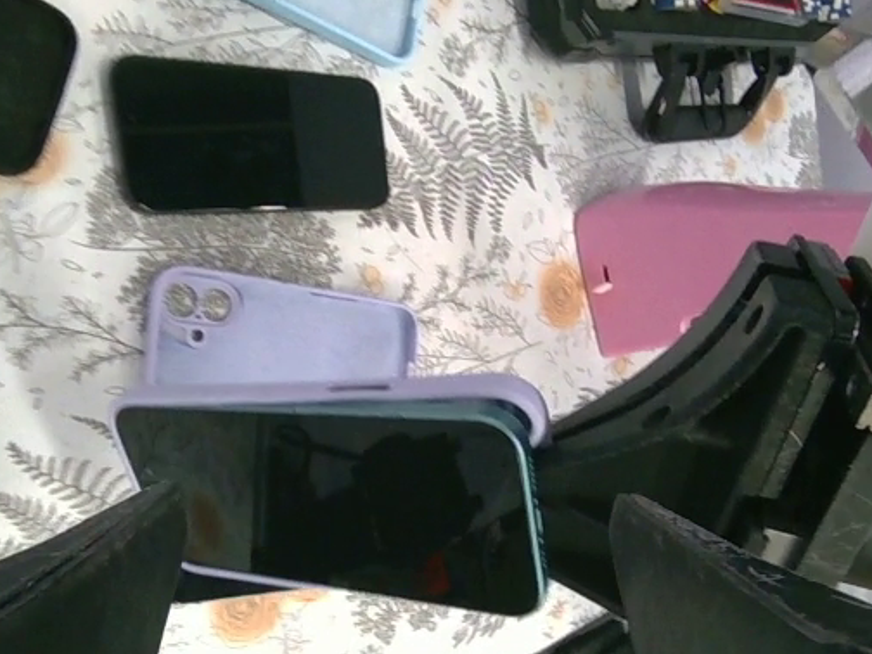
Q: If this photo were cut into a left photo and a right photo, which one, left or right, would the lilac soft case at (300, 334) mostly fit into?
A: left
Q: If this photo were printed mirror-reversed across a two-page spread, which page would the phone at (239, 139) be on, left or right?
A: right
